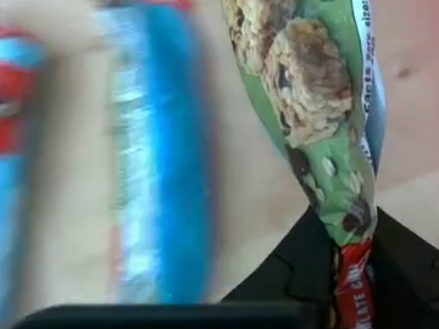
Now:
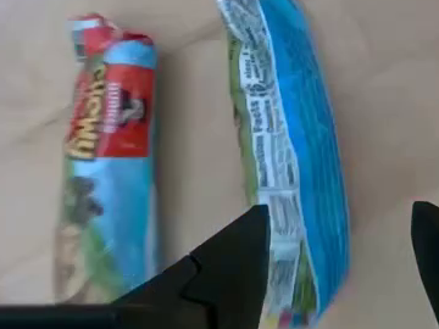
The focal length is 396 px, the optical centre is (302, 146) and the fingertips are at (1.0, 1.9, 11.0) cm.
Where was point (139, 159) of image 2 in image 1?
[2, 158]
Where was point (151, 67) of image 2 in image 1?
[33, 68]
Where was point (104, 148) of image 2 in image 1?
out of view
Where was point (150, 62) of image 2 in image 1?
[32, 63]
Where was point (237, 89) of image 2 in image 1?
[110, 104]
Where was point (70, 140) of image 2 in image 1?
out of view
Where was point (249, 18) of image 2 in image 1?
[134, 36]
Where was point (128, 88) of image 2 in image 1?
[0, 85]
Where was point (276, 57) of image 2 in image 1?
[152, 79]
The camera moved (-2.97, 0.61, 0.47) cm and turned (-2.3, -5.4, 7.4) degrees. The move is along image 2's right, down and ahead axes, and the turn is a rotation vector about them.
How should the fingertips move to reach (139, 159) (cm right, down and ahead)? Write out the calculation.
Match in image 1: (2, 158)
Lens distortion: small
With the camera's turn undone = (2, 158) rotated by (2.3, 5.4, -7.4) degrees = (60, 176)
Parallax in x = 60 − 139 = -79 px
Pixels from centre = 60 − 302 = -242 px
Depth = (focal length × move right − pixels from centre × move ahead) ÷ parallax = (396 × (-2.97) − (-242) × 0.47) ÷ (-79) = (-1176.12 − (-113.74)) ÷ (-79) = -1062.38 ÷ (-79) = 13.4 cm
Right of the camera = (x − centre x) × depth ÷ focal length = (139 − 302) × 13.4 ÷ 396 = -5.5 cm
Down from the camera = (y − centre y) × depth ÷ focal length = (159 − 146) × 13.4 ÷ 396 = 0.4 cm
Offset = (right, down, depth) − fingertips = (-5.5, 0.4, 13.4) − (1.0, 1.9, 11.0) = (-6.5, -1.5, 2.4) cm
If I closed now, would that point be between the fingertips? no
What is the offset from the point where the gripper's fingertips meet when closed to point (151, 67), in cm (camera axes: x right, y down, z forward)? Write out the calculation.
Match in image 1: (33, 68)
Lens distortion: small
With the camera's turn undone = (33, 68) rotated by (2.3, 5.4, -7.4) degrees = (75, 88)
Parallax in x = 75 − 151 = -76 px
Pixels from centre = 75 − 302 = -227 px
Depth = (focal length × move right − pixels from centre × move ahead) ÷ parallax = (396 × (-2.97) − (-227) × 0.47) ÷ (-76) = (-1176.12 − (-106.69)) ÷ (-76) = -1069.43 ÷ (-76) = 14.1 cm
Right of the camera = (x − centre x) × depth ÷ focal length = (151 − 302) × 14.1 ÷ 396 = -5.4 cm
Down from the camera = (y − centre y) × depth ÷ focal length = (67 − 146) × 14.1 ÷ 396 = -2.8 cm
Offset = (right, down, depth) − fingertips = (-5.4, -2.8, 14.1) − (1.0, 1.9, 11.0) = (-6.4, -4.7, 3.1) cm
If I closed now, would that point be between the fingertips? no
